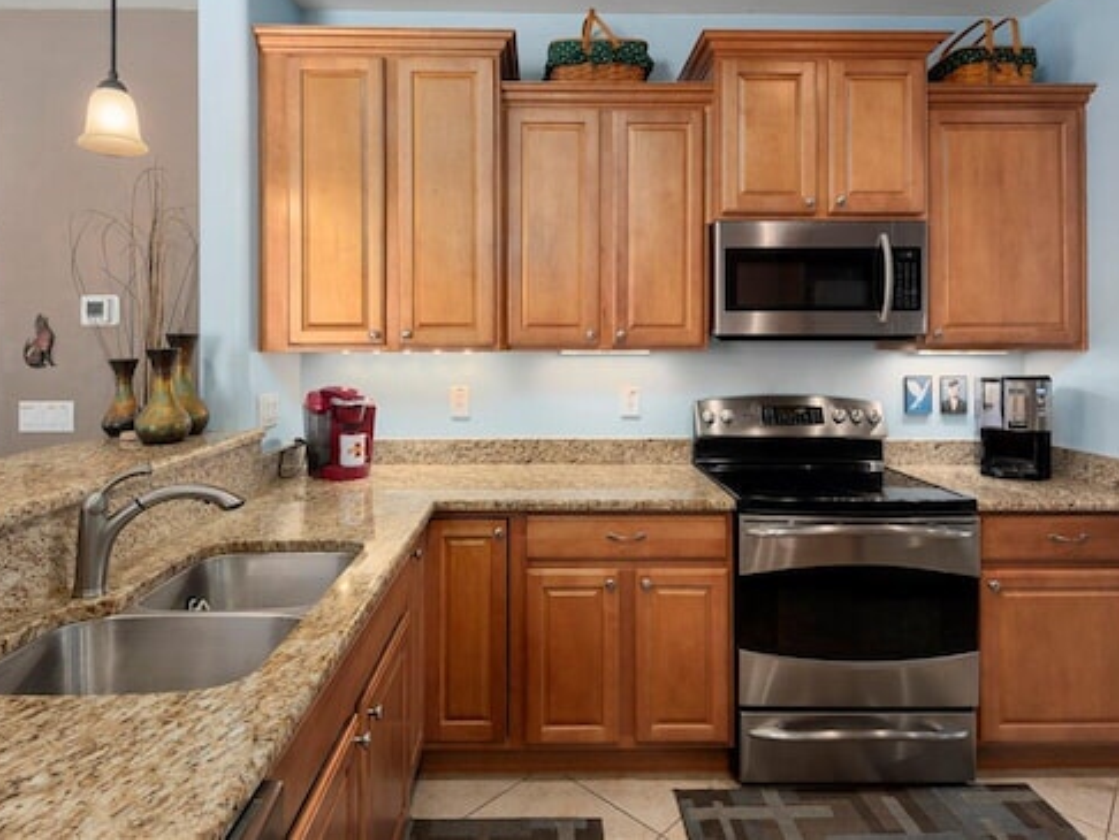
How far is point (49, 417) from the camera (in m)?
3.029
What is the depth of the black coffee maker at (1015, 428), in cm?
279.5
